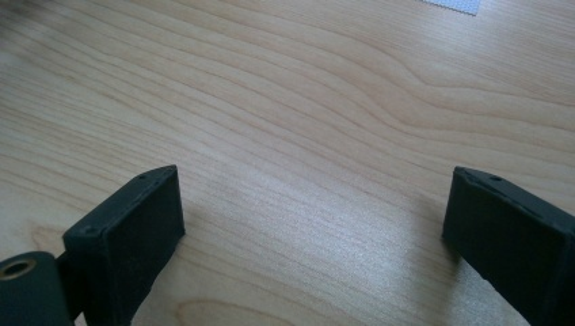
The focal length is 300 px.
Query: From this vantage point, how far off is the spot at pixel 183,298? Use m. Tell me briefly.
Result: From the lens, the spot at pixel 183,298 is about 0.094 metres away.
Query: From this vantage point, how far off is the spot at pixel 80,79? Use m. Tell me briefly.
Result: From the lens, the spot at pixel 80,79 is about 0.134 metres away.
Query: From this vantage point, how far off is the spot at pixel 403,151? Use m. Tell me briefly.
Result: From the lens, the spot at pixel 403,151 is about 0.116 metres away.
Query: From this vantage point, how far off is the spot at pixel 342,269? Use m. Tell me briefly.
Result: From the lens, the spot at pixel 342,269 is about 0.097 metres away.
